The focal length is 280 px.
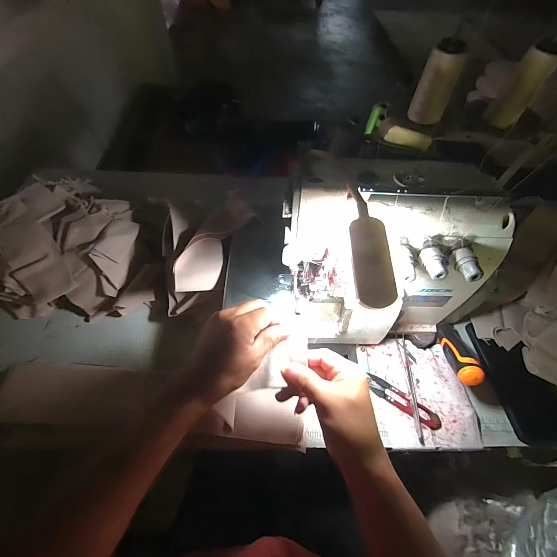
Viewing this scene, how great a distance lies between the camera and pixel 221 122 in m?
1.77

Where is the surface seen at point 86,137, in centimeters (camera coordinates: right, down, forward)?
(-99.0, -72.8, 142.4)

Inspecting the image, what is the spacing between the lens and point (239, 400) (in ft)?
1.10

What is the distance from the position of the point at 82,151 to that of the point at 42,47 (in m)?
0.42

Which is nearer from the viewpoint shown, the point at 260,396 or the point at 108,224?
the point at 260,396

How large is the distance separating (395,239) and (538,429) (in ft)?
1.12

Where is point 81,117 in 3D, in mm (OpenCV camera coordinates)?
(-1003, -819, 1410)

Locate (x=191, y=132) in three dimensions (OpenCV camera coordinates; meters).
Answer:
(-0.503, -0.844, 1.597)

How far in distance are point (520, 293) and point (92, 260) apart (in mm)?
636

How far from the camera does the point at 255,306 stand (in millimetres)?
268

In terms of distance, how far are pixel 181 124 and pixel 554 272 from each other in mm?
1784

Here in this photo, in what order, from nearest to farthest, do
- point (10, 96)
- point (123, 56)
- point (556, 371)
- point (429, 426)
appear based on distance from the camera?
point (429, 426)
point (556, 371)
point (10, 96)
point (123, 56)

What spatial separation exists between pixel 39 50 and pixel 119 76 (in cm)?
49.6

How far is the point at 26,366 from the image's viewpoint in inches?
13.91

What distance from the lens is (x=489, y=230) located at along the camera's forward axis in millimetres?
278

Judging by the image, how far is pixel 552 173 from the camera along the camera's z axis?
19.42 inches

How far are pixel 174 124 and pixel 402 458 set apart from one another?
1.97m

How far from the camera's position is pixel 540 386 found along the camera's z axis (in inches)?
15.27

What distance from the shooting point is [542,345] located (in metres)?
0.40

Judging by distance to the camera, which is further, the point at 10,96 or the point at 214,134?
the point at 214,134

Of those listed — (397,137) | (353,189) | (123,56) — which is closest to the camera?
(353,189)

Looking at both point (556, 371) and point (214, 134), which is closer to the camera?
point (556, 371)

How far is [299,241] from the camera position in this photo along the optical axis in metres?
0.28
